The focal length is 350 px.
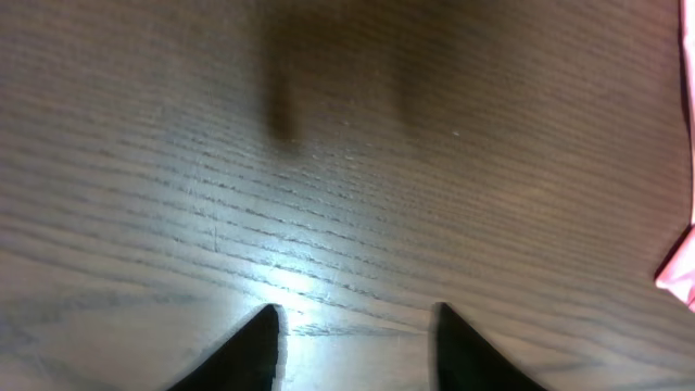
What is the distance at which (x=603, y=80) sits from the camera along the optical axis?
0.480ft

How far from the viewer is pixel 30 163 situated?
0.128 meters

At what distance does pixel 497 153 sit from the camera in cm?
15.1

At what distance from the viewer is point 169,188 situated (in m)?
0.138

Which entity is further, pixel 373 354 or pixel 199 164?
pixel 373 354

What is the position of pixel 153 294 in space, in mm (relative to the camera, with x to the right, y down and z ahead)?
(-85, 43, 152)

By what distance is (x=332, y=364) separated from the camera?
0.176m

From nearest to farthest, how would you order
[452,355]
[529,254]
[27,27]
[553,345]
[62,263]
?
[452,355], [27,27], [62,263], [529,254], [553,345]

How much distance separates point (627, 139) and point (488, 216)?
0.071 m

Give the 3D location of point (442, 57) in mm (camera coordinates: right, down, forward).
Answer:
(35, -53, 135)

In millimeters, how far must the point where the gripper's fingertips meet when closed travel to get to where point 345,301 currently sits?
72

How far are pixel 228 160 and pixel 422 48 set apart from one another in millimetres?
86

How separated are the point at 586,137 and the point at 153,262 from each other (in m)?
0.194

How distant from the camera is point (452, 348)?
2.95 inches

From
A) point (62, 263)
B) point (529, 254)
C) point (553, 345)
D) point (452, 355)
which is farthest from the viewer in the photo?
point (553, 345)

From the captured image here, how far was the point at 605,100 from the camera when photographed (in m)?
0.149

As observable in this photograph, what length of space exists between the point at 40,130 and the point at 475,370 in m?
0.157

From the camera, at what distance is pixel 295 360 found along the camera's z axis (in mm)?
173

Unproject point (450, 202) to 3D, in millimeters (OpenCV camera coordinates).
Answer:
(44, 3, 155)

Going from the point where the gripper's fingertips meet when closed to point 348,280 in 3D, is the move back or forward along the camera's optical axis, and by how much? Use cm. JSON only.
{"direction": "forward", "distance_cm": 6.6}

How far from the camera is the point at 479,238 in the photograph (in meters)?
0.164

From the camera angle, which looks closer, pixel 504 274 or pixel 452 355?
pixel 452 355

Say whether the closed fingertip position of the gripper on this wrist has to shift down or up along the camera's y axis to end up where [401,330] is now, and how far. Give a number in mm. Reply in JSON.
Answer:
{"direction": "down", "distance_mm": 33}

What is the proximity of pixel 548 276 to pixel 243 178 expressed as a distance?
0.154 metres

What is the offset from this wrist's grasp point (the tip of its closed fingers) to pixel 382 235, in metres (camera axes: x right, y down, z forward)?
(0.015, -0.017, 0.061)

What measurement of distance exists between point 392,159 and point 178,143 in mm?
83

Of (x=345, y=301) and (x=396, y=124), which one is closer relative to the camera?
(x=396, y=124)
